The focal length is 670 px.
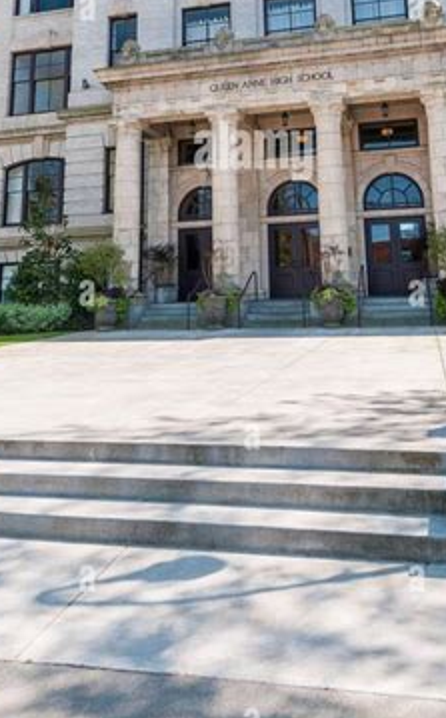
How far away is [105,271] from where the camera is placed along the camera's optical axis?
21001 millimetres

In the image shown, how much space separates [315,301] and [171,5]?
13.2 meters

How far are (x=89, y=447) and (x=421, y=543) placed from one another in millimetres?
3344

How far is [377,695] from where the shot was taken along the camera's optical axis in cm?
379

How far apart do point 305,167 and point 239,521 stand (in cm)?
1808

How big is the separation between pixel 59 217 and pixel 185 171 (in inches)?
227

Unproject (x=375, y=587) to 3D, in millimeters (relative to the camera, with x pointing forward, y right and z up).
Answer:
(4902, 1027, -1458)

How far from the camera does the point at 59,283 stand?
22515 millimetres

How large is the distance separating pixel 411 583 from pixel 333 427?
2427mm

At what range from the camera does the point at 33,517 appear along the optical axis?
611 cm

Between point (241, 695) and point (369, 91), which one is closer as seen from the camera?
point (241, 695)

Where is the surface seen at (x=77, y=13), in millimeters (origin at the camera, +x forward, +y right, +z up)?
(24205, -5812, 13488)

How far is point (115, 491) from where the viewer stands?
6.42 meters

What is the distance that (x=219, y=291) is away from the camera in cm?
1956

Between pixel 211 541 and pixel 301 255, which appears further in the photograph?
pixel 301 255

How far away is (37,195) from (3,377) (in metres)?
15.7

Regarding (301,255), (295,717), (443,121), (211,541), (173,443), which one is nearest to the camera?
(295,717)

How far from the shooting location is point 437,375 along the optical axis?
10093 mm

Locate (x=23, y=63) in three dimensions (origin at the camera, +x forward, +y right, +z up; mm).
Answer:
(26581, -8513, 12430)

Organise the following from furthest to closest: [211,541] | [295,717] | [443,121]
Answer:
[443,121] > [211,541] > [295,717]

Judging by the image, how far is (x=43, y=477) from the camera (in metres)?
6.57

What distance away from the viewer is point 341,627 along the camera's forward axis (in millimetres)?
4432

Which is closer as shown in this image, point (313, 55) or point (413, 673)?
point (413, 673)
